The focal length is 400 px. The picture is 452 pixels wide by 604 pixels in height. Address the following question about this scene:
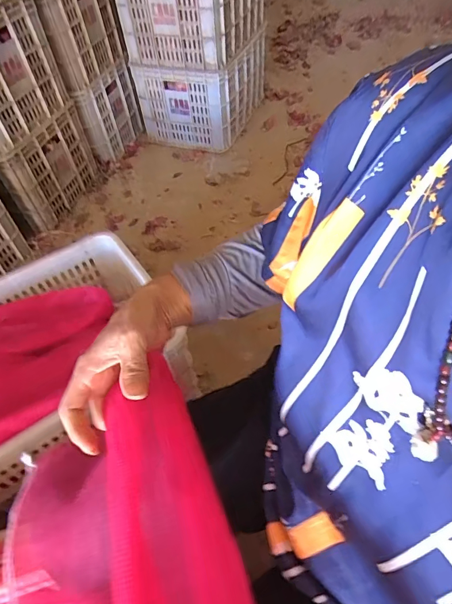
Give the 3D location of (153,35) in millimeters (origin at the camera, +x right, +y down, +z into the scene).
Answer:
(-228, -833, 1210)

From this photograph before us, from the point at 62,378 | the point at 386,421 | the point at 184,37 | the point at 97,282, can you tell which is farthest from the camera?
the point at 184,37

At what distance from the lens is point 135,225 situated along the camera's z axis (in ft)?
4.228

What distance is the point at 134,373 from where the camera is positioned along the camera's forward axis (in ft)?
1.092

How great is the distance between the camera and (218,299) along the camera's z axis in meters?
0.431

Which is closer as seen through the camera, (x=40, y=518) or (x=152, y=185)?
(x=40, y=518)

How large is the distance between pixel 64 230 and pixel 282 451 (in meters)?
1.145

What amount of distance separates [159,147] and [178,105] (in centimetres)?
18.7

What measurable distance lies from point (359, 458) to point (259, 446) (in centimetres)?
18.4

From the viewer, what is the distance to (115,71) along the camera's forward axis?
1399 mm

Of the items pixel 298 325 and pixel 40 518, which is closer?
pixel 298 325

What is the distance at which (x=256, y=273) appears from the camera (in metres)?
0.448

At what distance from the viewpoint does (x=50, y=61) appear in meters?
1.143

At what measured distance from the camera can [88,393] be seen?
1.175ft

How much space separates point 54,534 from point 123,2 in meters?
1.412

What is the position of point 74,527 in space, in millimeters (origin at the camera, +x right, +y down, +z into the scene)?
(-131, 194, 354)

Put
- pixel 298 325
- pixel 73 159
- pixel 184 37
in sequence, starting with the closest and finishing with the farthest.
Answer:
pixel 298 325
pixel 184 37
pixel 73 159

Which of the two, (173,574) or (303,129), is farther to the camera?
(303,129)

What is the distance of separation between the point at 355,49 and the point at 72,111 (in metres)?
1.511

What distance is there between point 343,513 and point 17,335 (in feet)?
2.115

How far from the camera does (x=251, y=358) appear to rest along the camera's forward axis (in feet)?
3.247

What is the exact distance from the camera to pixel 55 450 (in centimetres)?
42.1

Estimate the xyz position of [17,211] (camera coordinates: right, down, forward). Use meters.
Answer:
(-0.618, -0.269, 1.173)
